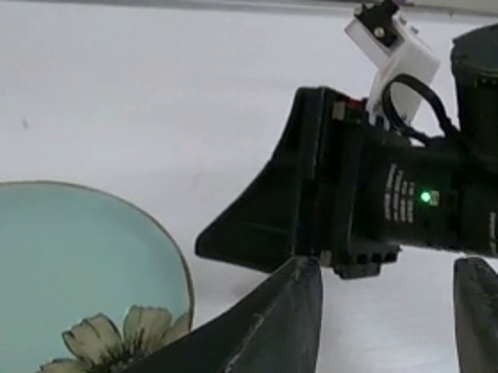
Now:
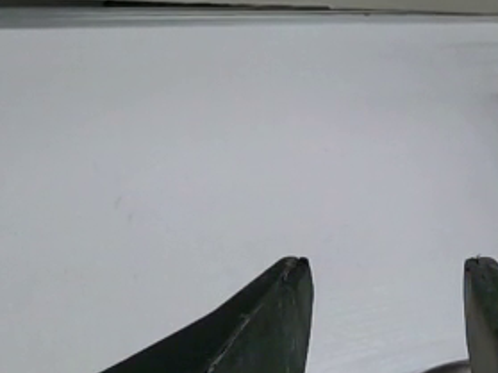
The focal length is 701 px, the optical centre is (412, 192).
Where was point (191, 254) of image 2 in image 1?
hidden
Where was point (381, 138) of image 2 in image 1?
hidden
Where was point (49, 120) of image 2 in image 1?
[135, 97]
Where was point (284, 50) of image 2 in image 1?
hidden
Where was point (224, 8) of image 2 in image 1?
out of view
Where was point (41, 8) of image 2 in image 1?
out of view
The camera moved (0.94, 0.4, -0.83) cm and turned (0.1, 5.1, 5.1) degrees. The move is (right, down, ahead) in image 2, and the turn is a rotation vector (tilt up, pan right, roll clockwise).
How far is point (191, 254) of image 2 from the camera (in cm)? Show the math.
In image 1: hidden, so can't triangulate
Estimated depth: about 49.6 cm
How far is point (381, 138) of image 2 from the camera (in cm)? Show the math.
In image 1: hidden, so can't triangulate
Estimated depth: about 64.1 cm
